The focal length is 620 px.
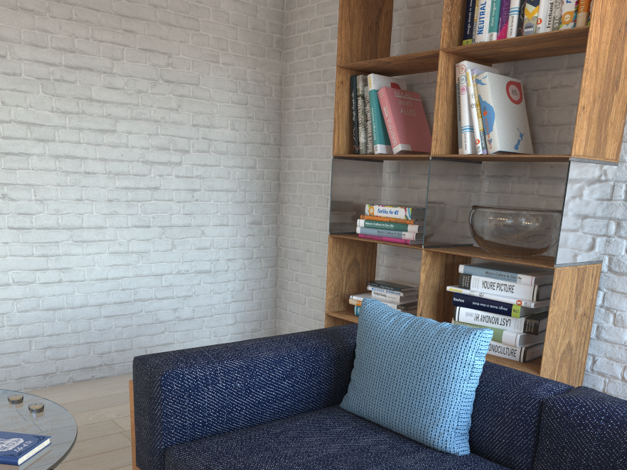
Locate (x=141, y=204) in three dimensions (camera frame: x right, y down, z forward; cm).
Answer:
(-100, -17, 374)

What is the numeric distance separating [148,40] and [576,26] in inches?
90.7

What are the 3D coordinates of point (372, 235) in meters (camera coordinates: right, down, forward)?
(0.30, 0.00, 3.18)

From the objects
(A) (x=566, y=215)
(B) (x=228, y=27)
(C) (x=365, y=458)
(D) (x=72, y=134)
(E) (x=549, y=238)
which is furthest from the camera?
(B) (x=228, y=27)

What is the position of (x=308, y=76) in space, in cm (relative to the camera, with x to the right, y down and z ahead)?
(-3, -96, 410)

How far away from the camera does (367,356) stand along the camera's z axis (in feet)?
6.70

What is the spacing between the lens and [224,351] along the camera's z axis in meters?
2.03

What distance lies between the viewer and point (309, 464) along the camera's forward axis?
167cm

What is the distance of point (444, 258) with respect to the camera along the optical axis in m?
2.92

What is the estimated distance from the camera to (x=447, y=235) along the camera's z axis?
2.92m

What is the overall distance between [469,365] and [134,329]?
8.22 ft

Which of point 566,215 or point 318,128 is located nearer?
point 566,215

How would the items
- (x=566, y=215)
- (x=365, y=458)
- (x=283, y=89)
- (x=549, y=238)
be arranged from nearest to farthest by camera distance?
(x=365, y=458) < (x=566, y=215) < (x=549, y=238) < (x=283, y=89)

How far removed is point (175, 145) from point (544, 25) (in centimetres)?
218

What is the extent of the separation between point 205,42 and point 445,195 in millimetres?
1866

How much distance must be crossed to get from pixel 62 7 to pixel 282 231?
1788 mm

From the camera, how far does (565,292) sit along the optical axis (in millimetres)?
2391

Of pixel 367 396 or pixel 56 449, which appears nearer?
pixel 56 449

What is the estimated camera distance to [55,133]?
3419 mm

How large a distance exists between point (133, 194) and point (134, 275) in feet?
1.54

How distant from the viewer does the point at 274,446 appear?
1789 millimetres

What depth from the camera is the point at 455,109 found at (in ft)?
9.36

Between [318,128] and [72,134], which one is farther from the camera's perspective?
[318,128]
